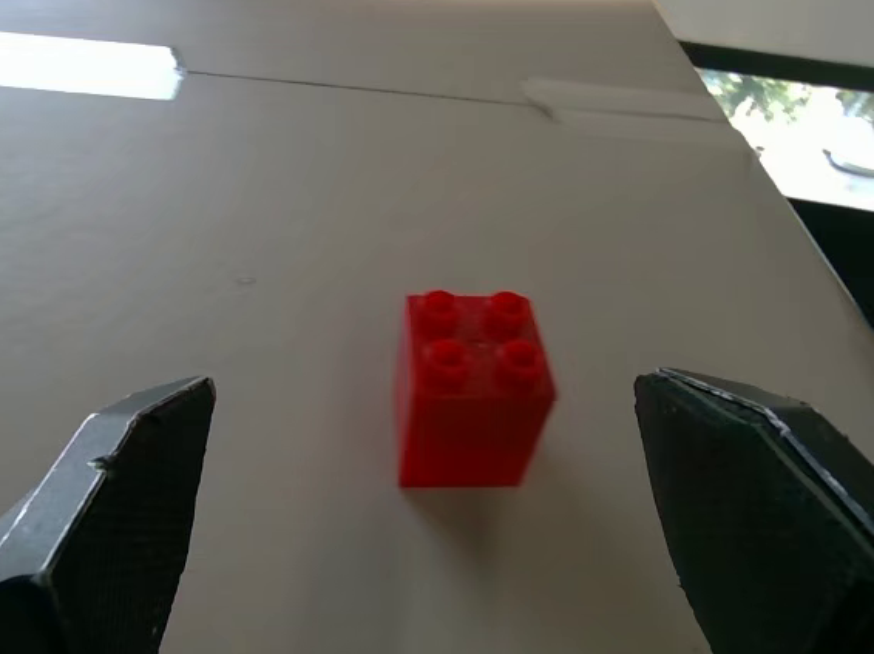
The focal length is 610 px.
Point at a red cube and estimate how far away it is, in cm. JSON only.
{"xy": [473, 387], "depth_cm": 12.9}
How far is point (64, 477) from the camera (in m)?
0.064
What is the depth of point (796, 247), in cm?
24.4
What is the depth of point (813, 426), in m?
0.068
